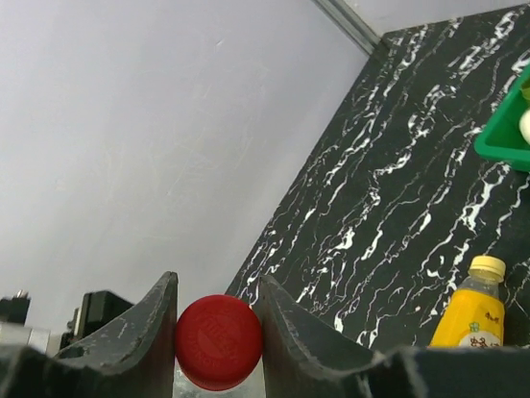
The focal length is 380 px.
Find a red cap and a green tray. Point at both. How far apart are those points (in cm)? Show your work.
Red cap: at (219, 340), depth ~ 12.5 cm
Green tray: at (501, 143), depth ~ 42.1 cm
Difference in the image plane ~ 34.3 cm
Depth difference = 42.1 - 12.5 = 29.6 cm
Straight-line distance = sqrt(difference in the image plane**2 + depth difference**2) = sqrt(34.3**2 + 29.6**2) = 45.3 cm
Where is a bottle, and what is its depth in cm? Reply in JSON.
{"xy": [219, 385], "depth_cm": 12.1}
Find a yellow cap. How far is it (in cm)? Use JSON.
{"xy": [484, 263], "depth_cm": 39.1}
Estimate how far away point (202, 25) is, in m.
0.697
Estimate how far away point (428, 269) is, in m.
0.476
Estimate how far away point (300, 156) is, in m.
0.826
